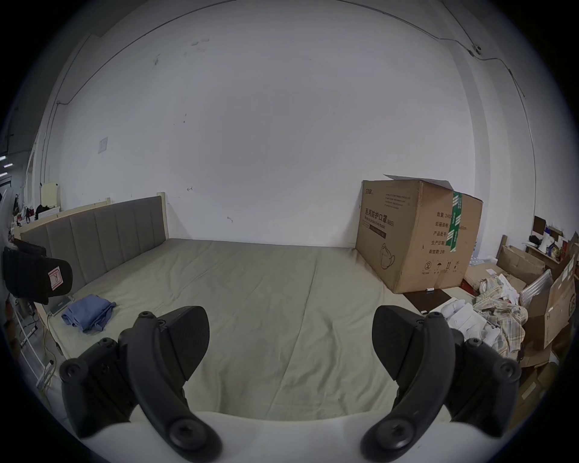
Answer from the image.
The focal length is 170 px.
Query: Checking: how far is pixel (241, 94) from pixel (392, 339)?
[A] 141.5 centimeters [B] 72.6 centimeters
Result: A
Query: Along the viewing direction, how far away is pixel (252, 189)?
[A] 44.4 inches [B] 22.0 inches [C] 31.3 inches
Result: A
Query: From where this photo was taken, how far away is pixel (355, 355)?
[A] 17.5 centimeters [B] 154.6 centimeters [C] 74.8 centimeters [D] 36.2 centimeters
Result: D
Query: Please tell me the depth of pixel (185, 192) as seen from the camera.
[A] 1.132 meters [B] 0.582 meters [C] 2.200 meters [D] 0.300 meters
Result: A
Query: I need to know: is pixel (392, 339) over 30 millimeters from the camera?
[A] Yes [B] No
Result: A
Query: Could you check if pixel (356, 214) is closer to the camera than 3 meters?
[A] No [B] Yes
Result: B
